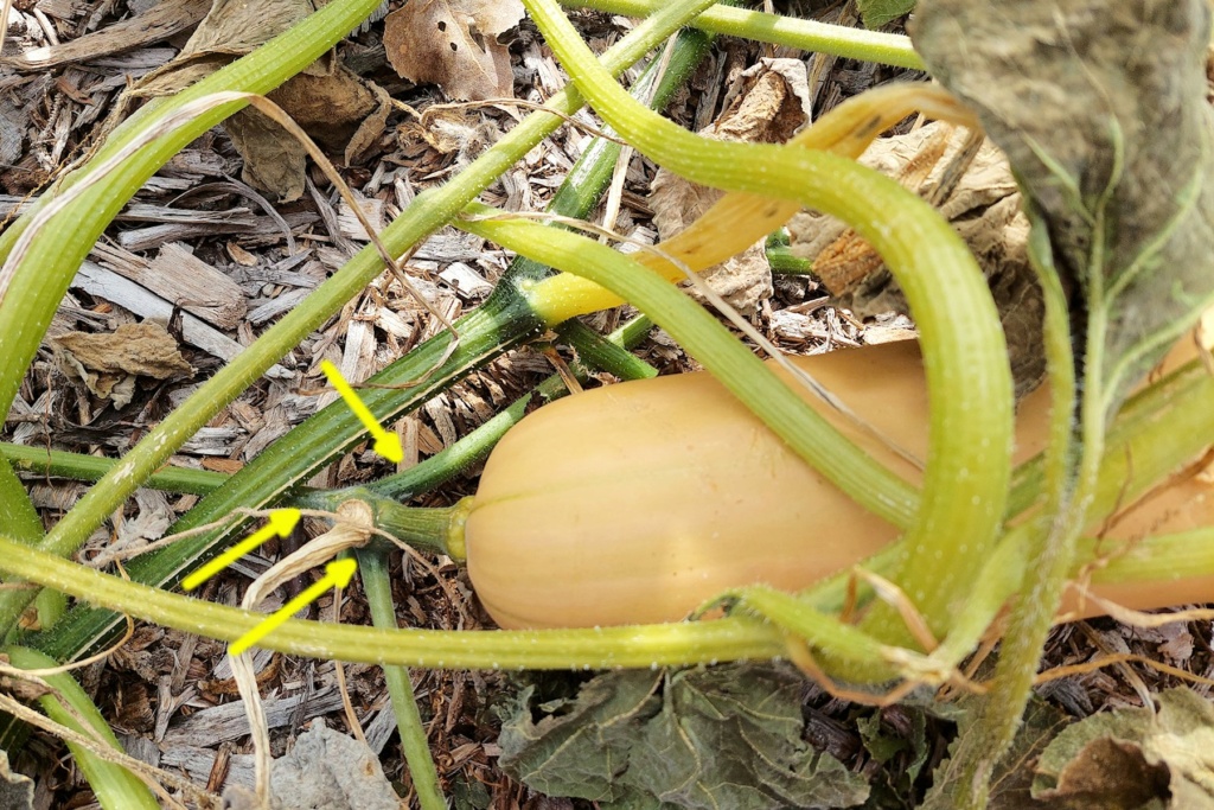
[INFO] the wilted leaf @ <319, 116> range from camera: 57.3 centimetres
